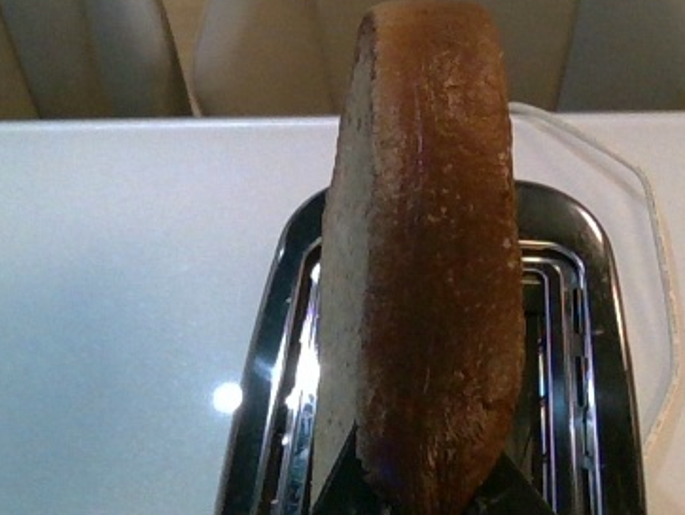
**In this picture, how far from the camera is the spot at (x=59, y=214)?
(A) 266.9 cm
(B) 62.4 cm
(C) 129.1 cm
(D) 30.2 cm**
B

**Which is closer to where the photo was taken from, the toaster at (x=604, y=415) or the bread at (x=430, y=281)?
(A) the bread
(B) the toaster**
A

**how far away is the white table at (x=70, y=264) from the camera in this shot
(A) 116.0 cm
(B) 59.2 cm
(C) 30.2 cm**
B

**Between the spot at (x=226, y=186) and the spot at (x=678, y=389), which is further from where the shot was taken?
(A) the spot at (x=678, y=389)
(B) the spot at (x=226, y=186)**
B

**Determine whether the spot at (x=667, y=273) is positioned farther from the camera than the spot at (x=341, y=483).
(A) Yes
(B) No**
A

